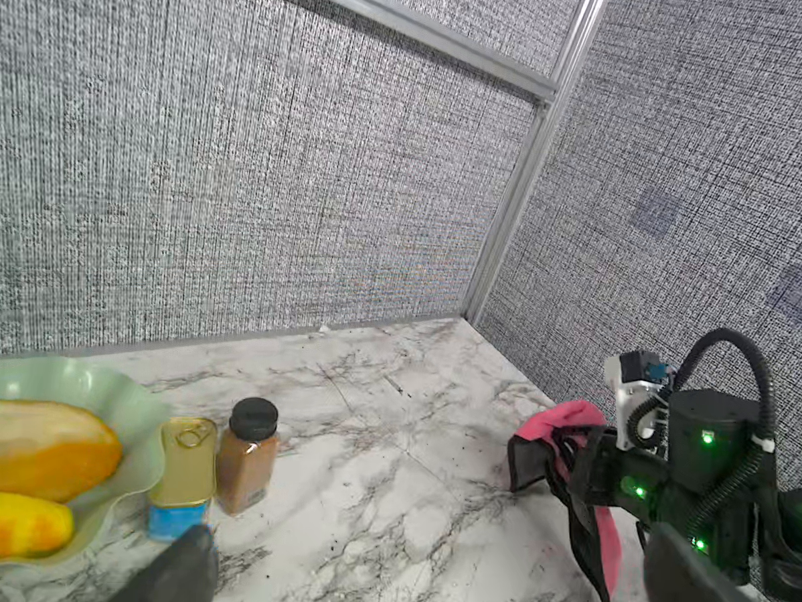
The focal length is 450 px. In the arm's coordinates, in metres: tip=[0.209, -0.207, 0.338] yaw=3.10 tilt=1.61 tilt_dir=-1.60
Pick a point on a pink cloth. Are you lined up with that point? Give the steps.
Pink cloth: at (558, 421)
Going straight down, the gripper lands: below the image
Offset right in the image ≈ 0.220 m
Offset up in the image ≈ 0.323 m
Image right, in the arm's axes = (cos(yaw), sin(yaw)) = (cos(3.10), sin(3.10)) = (-0.999, 0.042)
Image up, in the arm's axes = (-sin(yaw), cos(yaw)) = (-0.042, -0.999)
Move = offset right × image right + offset up × image up = 0.220 × (-0.999, 0.042) + 0.323 × (-0.042, -0.999) = (-0.233, -0.313) m
New position = tip + move = (0.209, -0.207) + (-0.233, -0.313) = (-0.024, -0.520) m
Distance to move = √((-0.233)² + (-0.313)²) = 0.390 m
Lined up (within 0.02 m)? 0.390 ≥ 0.02, so no
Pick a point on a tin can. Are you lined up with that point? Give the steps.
Tin can: at (186, 459)
Going straight down, the gripper lands: below the image
Offset right in the image ≈ -0.135 m
Offset up in the image ≈ 0.257 m
Image right, in the arm's axes = (cos(yaw), sin(yaw)) = (cos(3.10), sin(3.10)) = (-0.999, 0.042)
Image up, in the arm's axes = (-sin(yaw), cos(yaw)) = (-0.042, -0.999)
Move = offset right × image right + offset up × image up = -0.135 × (-0.999, 0.042) + 0.257 × (-0.042, -0.999) = (0.124, -0.262) m
New position = tip + move = (0.209, -0.207) + (0.124, -0.262) = (0.333, -0.469) m
Distance to move = √(0.124² + (-0.262)²) = 0.290 m
Lined up (within 0.02 m)? 0.290 ≥ 0.02, so no
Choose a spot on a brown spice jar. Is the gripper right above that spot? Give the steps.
Brown spice jar: at (248, 456)
Going straight down, the gripper lands: below the image
Offset right in the image ≈ -0.080 m
Offset up in the image ≈ 0.252 m
Image right, in the arm's axes = (cos(yaw), sin(yaw)) = (cos(3.10), sin(3.10)) = (-0.999, 0.042)
Image up, in the arm's axes = (-sin(yaw), cos(yaw)) = (-0.042, -0.999)
Move = offset right × image right + offset up × image up = -0.080 × (-0.999, 0.042) + 0.252 × (-0.042, -0.999) = (0.069, -0.255) m
New position = tip + move = (0.209, -0.207) + (0.069, -0.255) = (0.278, -0.462) m
Distance to move = √(0.069² + (-0.255)²) = 0.264 m
Lined up (within 0.02 m)? 0.264 ≥ 0.02, so no
